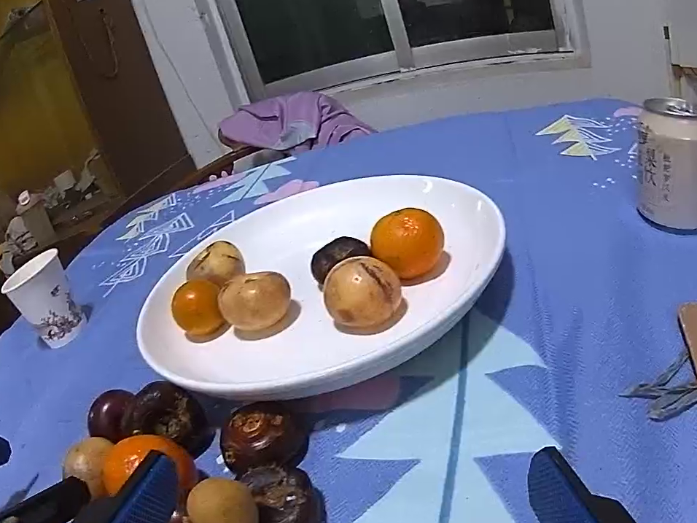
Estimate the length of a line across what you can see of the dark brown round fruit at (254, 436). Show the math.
Real size ≈ 4.1 cm
Edge pixels: (220, 442), (304, 429)
Apparent size = sqrt((304 - 220)^2 + (442 - 429)^2) = 85 px
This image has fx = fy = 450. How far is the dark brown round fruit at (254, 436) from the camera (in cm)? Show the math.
Depth = focal length * real size / apparent size = 450 * 4.1 / 85 = 21.7 cm
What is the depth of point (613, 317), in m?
0.220
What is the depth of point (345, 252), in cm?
29.5
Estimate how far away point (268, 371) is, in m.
0.256
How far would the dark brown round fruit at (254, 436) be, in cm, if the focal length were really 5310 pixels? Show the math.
Depth = focal length * real size / apparent size = 5310 * 4.1 / 85 = 256.1 cm
